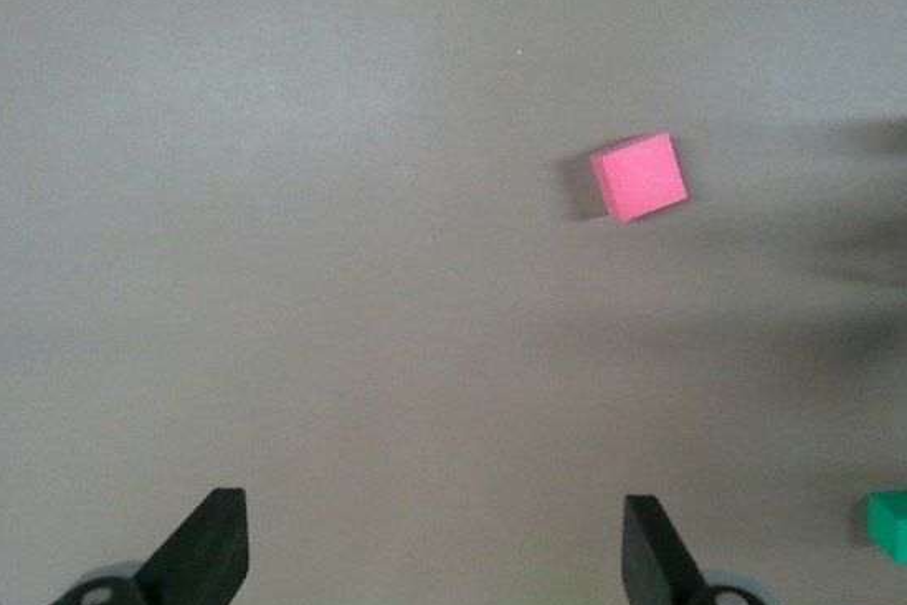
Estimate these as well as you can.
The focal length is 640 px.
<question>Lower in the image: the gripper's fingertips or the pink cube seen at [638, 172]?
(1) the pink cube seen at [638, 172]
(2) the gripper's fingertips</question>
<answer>2</answer>
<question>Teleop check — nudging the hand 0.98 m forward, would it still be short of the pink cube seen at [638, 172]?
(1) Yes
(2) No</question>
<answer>2</answer>
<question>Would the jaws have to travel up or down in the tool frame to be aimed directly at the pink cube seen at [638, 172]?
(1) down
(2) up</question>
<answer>2</answer>
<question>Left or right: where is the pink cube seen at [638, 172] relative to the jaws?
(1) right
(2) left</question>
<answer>1</answer>
